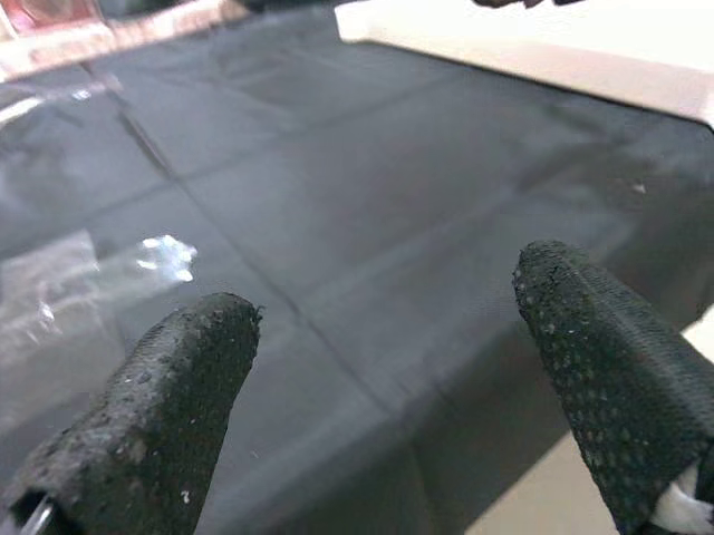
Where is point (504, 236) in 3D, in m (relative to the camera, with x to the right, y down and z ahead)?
(0.080, -0.016, 0.260)

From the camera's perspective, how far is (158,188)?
0.34 metres

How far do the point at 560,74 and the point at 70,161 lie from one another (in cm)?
43.5

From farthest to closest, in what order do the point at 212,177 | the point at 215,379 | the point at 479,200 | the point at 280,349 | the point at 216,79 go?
the point at 216,79
the point at 212,177
the point at 479,200
the point at 280,349
the point at 215,379

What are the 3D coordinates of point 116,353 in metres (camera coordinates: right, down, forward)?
(-0.120, 0.043, 0.222)

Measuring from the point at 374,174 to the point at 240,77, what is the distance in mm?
283

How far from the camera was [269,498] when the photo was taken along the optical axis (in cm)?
16.7

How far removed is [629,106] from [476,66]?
0.16 meters

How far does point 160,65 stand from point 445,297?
0.55 meters

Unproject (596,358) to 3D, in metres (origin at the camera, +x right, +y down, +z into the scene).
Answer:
(0.037, 0.015, 0.073)

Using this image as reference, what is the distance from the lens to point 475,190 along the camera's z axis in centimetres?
29.9

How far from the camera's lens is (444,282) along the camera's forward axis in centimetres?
23.8

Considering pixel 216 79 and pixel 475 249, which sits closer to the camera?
pixel 475 249

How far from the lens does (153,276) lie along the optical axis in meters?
0.27

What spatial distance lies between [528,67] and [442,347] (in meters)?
0.32

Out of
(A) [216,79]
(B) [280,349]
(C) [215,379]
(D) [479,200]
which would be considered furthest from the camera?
(A) [216,79]

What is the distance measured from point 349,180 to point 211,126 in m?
0.17

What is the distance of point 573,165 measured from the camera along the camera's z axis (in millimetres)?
309

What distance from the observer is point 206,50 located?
0.62 m

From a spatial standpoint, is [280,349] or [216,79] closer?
[280,349]

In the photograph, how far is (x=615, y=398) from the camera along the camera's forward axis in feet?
0.23

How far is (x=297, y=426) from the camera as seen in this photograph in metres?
0.18

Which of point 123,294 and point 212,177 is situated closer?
point 123,294
